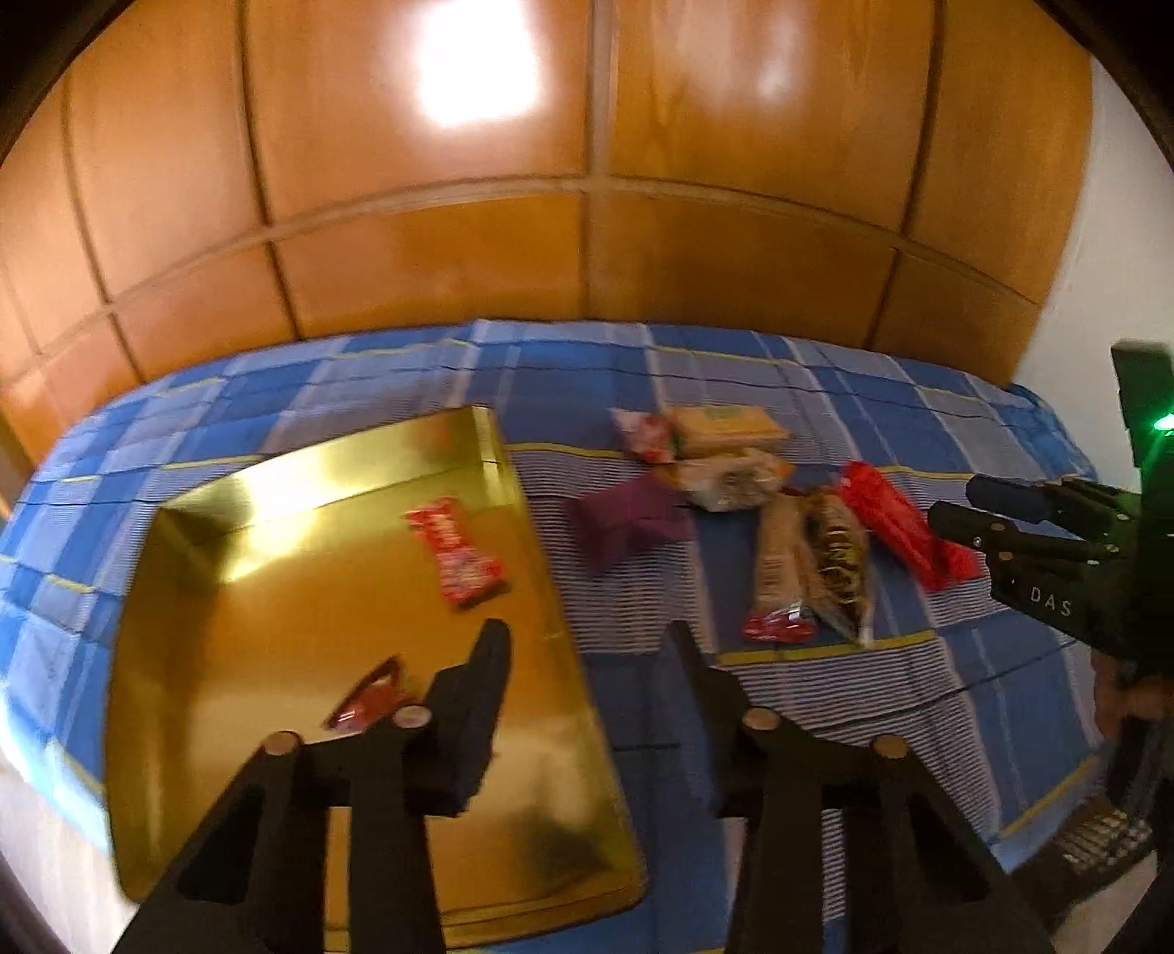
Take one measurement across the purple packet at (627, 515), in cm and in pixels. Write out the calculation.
Actual size ≈ 4.4 cm
Edge pixels: (617, 484), (641, 554)
Size in the image = √((641 − 617)² + (554 − 484)²) = 74 px
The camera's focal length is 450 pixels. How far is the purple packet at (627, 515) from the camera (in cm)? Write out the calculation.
Depth = focal length × actual size ÷ size in the image = 450 × 4.4 ÷ 74 = 26.8 cm
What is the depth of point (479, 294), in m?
0.465
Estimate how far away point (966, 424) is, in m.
0.399
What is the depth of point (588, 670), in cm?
22.0
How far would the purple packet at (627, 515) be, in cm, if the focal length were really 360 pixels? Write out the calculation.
Depth = focal length × actual size ÷ size in the image = 360 × 4.4 ÷ 74 = 21.4 cm
